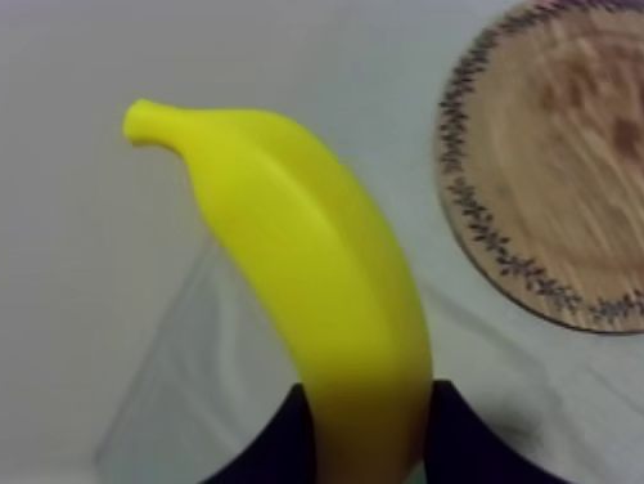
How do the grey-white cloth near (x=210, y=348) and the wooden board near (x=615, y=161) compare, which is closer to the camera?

The wooden board

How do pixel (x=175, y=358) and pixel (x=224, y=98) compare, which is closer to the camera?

Pixel (x=224, y=98)

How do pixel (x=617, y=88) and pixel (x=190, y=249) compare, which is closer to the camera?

Pixel (x=617, y=88)

